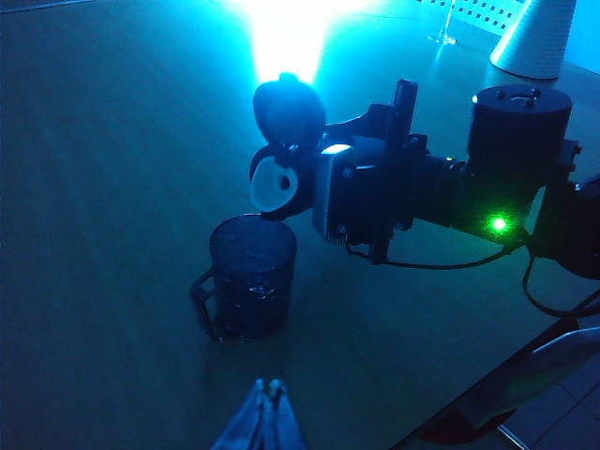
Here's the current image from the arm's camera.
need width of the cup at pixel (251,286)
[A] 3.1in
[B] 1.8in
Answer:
[A] 3.1in
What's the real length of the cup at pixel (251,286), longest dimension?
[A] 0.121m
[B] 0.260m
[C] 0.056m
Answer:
[A] 0.121m
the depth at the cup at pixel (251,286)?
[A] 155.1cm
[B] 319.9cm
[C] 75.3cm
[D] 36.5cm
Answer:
[D] 36.5cm
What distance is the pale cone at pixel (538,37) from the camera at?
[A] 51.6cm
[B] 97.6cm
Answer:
[B] 97.6cm
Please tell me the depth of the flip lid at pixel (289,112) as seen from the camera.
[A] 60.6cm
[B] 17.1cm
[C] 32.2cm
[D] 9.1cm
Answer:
[C] 32.2cm
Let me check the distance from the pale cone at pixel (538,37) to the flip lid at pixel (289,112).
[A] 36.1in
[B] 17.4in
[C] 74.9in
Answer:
[A] 36.1in
